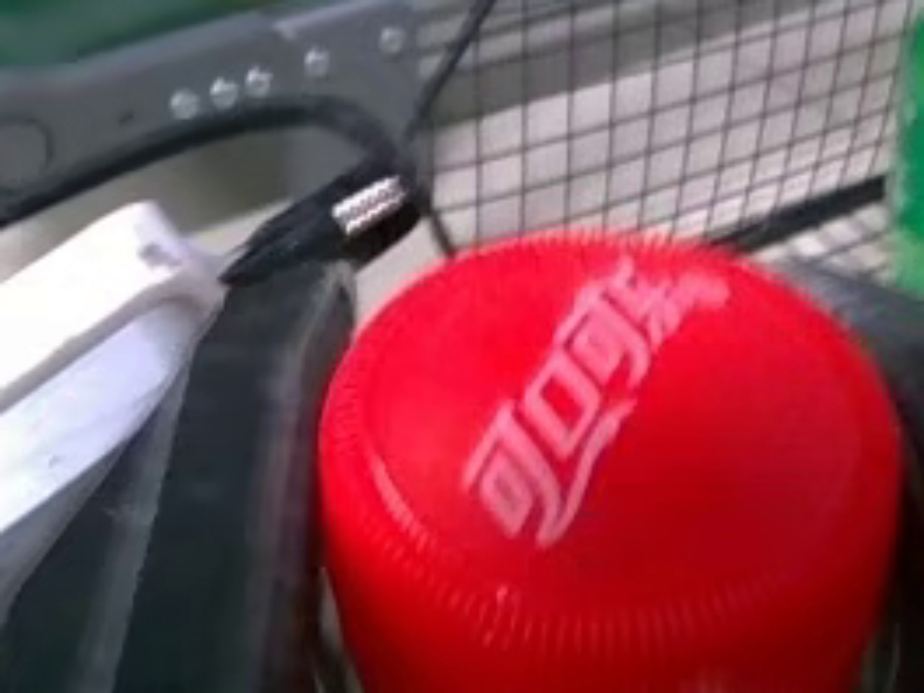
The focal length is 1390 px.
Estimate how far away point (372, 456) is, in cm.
6.8
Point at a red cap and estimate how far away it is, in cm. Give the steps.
Pixel: (614, 460)
Edges: (327, 539), (890, 539)
Span in pixels = 890 - 327 = 563 px
Physical span: about 2.7 cm
Depth = focal length * physical span / span in pixels = 1390 * 2.7 / 563 = 6.7 cm
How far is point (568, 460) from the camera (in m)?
0.07
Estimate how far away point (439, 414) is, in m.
0.07
